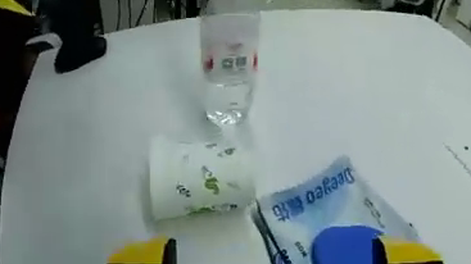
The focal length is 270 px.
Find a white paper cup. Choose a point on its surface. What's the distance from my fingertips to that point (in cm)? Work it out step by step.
Where the fingertips would meet: at (295, 236), depth ≈ 12.8 cm
White paper cup: at (195, 178), depth ≈ 19.2 cm
Forward = object depth - fingertip depth = 19.2 - 12.8 = 6.4 cm
Right of the fingertips ≈ -6.8 cm
Down from the fingertips ≈ -1.6 cm
Total distance = √(forward² + right² + down²) = √(6.4² + (-6.8)² + (-1.6)²) = 9.5 cm
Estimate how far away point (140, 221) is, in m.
0.21
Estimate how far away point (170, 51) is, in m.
0.41
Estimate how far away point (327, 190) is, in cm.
24.6
